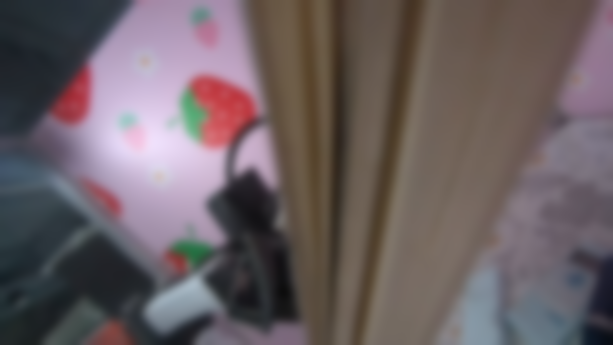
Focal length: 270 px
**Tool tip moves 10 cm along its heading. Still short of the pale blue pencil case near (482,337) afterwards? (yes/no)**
Yes.

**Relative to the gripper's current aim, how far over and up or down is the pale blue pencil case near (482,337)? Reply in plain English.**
Roughly 20.9 cm to the right and 29.5 cm down.

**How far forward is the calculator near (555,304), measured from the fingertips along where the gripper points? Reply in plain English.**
About 19.0 cm along the axis.

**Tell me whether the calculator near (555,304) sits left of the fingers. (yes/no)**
No.

